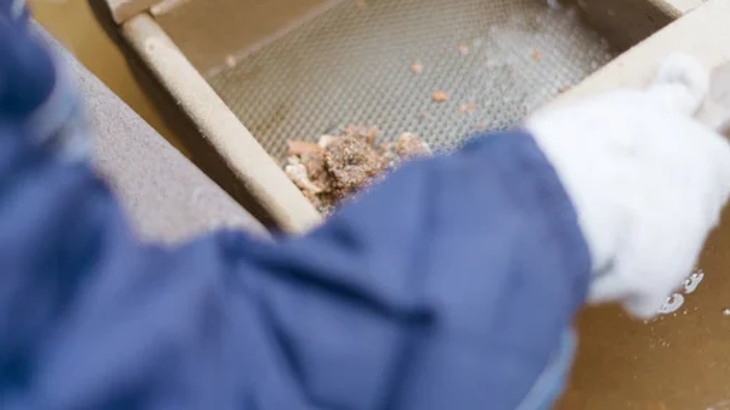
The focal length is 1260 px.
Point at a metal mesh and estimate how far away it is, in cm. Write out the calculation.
Pixel: (408, 36)
Opposite edges: (221, 95), (583, 24)
Apparent size = √((583 - 221)² + (95 - 24)²) = 369 px
Real size ≈ 25.7 cm
Depth = focal length · real size / apparent size = 1260 · 25.7 / 369 = 87.8 cm
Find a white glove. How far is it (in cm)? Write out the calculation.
Pixel: (641, 183)
Opposite edges: (641, 315), (664, 64)
Apparent size = √((664 - 641)² + (315 - 64)²) = 252 px
Real size ≈ 11.2 cm
Depth = focal length · real size / apparent size = 1260 · 11.2 / 252 = 56.0 cm
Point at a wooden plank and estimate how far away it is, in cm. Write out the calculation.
Pixel: (221, 133)
Opposite edges: (130, 20), (300, 232)
Apparent size = √((300 - 130)² + (232 - 20)²) = 272 px
Real size ≈ 16.1 cm
Depth = focal length · real size / apparent size = 1260 · 16.1 / 272 = 74.6 cm
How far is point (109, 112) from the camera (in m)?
0.69
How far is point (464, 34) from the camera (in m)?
0.88
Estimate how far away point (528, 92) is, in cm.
84.2
